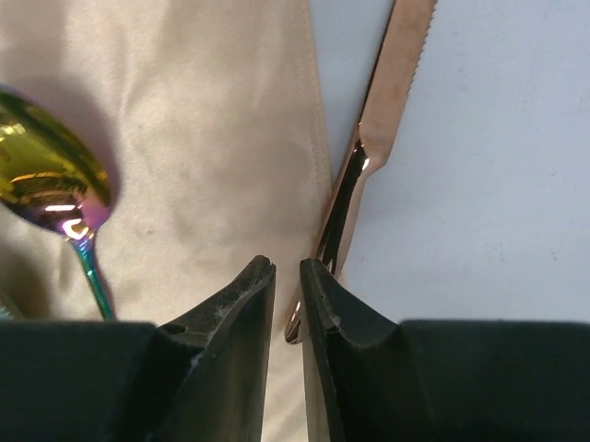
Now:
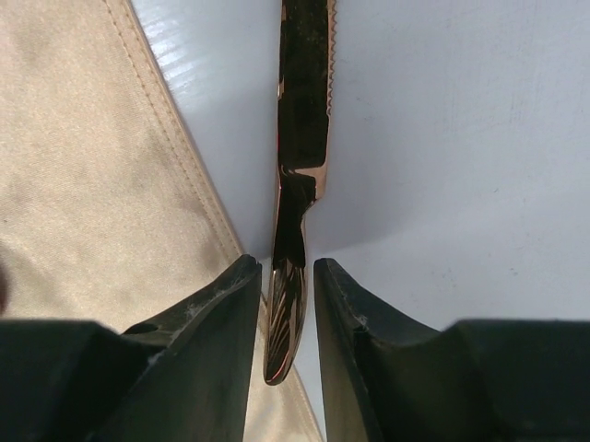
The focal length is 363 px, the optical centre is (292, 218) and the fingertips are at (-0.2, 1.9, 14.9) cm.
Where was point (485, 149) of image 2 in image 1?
[551, 134]
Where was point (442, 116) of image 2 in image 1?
[523, 98]
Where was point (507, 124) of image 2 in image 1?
[574, 114]
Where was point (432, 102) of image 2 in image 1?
[517, 84]
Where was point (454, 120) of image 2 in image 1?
[532, 102]
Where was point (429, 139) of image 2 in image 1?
[507, 117]
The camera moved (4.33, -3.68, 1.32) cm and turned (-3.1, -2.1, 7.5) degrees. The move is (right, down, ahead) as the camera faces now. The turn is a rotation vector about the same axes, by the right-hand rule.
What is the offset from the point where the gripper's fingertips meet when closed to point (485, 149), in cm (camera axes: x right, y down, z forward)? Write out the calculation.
In image 1: (551, 134)
Lens distortion: small
Without the rotation = (551, 134) rotated by (3.1, 2.1, -7.5) degrees = (561, 75)
Disparity in x = 561 − 485 = 76 px
Pixels from centre = 561 − 292 = 269 px
Depth = (focal length × move right − pixels from centre × move ahead) ÷ disparity = (363 × 4.33 − 269 × 1.32) ÷ 76 = (1571.79 − 355.08) ÷ 76 = 1216.71 ÷ 76 = 16.0 cm
Right of the camera = (x − centre x) × depth ÷ focal length = (485 − 292) × 16.0 ÷ 363 = 8.5 cm
Down from the camera = (y − centre y) × depth ÷ focal length = (149 − 218) × 16.0 ÷ 363 = -3.0 cm
From the fingertips = (right, down, depth) − fingertips = (8.5, -3.0, 16.0) − (-0.2, 1.9, 14.9) = (8.7, -4.9, 1.1) cm
Between the fingers? no
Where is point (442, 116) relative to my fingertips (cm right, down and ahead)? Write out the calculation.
In image 1: (523, 98)
Lens distortion: small
Without the rotation = (523, 98) rotated by (3.1, 2.1, -7.5) degrees = (528, 41)
Disparity in x = 528 − 442 = 86 px
Pixels from centre = 528 − 292 = 236 px
Depth = (focal length × move right − pixels from centre × move ahead) ÷ disparity = (363 × 4.33 − 236 × 1.32) ÷ 86 = (1571.79 − 311.52) ÷ 86 = 1260.27 ÷ 86 = 14.7 cm
Right of the camera = (x − centre x) × depth ÷ focal length = (442 − 292) × 14.7 ÷ 363 = 6.1 cm
Down from the camera = (y − centre y) × depth ÷ focal length = (116 − 218) × 14.7 ÷ 363 = -4.1 cm
From the fingertips = (right, down, depth) − fingertips = (6.1, -4.1, 14.7) − (-0.2, 1.9, 14.9) = (6.3, -6.0, -0.2) cm
Between the fingers? no
